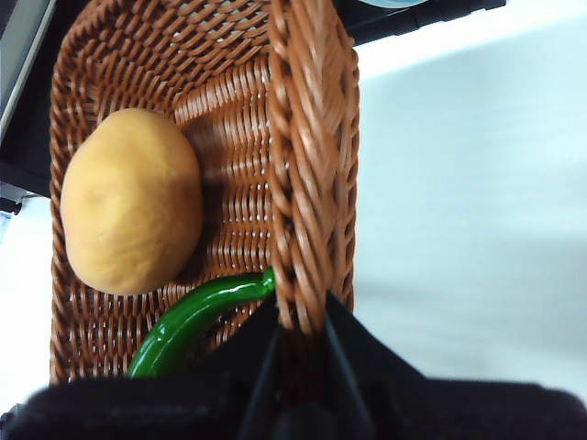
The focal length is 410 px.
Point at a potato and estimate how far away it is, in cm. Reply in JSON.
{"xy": [133, 211], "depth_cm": 18.2}
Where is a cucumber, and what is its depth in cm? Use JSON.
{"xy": [188, 322], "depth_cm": 17.2}
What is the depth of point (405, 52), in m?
0.380
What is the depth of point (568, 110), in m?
0.279
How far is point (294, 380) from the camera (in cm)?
10.5
